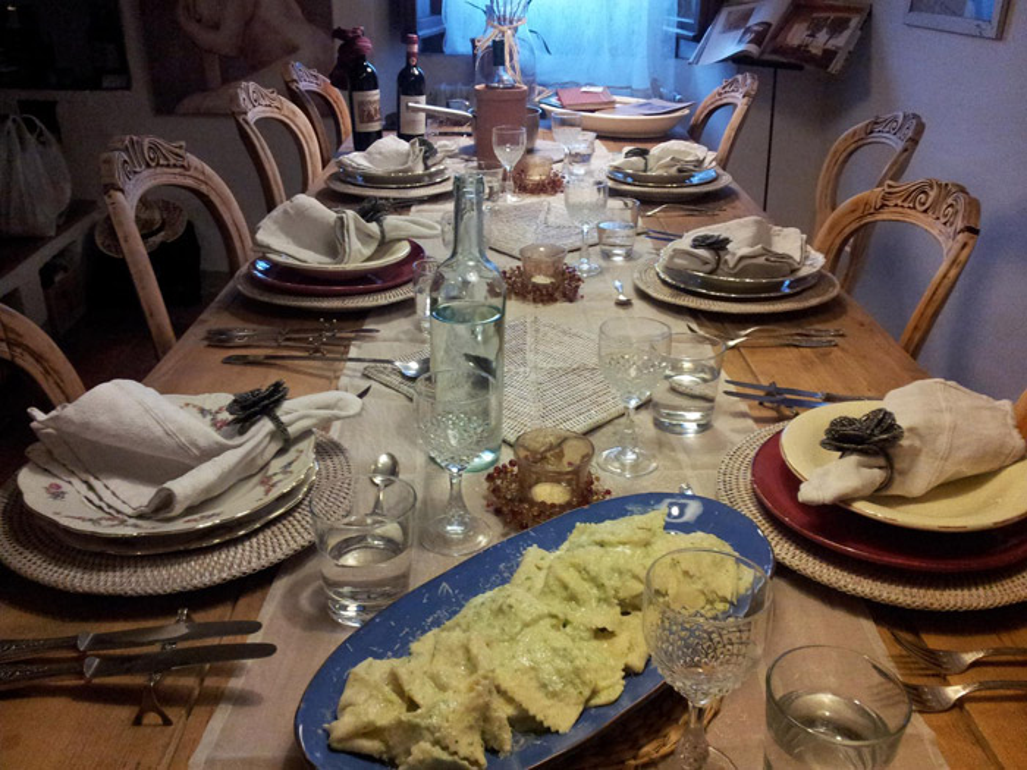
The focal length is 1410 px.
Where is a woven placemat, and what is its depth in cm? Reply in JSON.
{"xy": [540, 380], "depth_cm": 145.4}
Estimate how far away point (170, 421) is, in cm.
117.3
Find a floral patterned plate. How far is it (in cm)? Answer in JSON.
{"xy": [191, 519], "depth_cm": 112.2}
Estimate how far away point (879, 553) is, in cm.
110.5
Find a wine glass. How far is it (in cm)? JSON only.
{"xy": [704, 634], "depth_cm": 92.3}
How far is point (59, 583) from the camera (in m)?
1.061
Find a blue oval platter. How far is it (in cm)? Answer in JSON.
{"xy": [493, 577], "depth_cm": 108.0}
